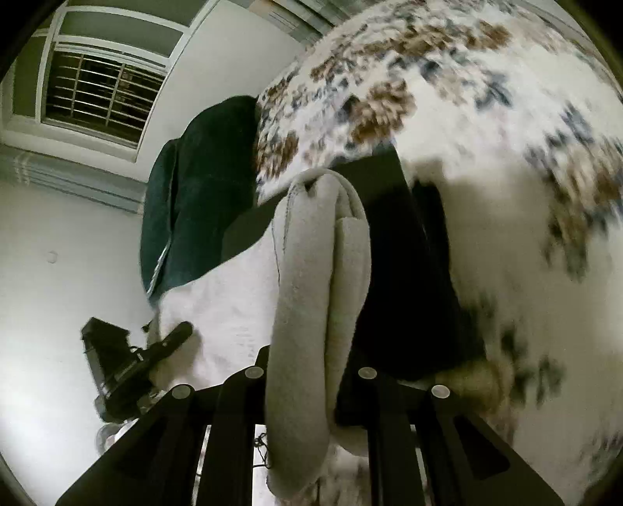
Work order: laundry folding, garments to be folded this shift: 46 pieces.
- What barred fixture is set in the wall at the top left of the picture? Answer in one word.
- Window
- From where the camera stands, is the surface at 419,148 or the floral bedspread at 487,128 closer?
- The floral bedspread at 487,128.
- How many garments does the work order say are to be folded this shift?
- 46 pieces
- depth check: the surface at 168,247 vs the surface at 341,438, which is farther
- The surface at 168,247.
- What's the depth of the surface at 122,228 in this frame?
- 178.3 centimetres.
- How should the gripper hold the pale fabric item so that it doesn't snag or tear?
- Gently, gripping a thick fold
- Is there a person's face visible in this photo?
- No, there isn't.
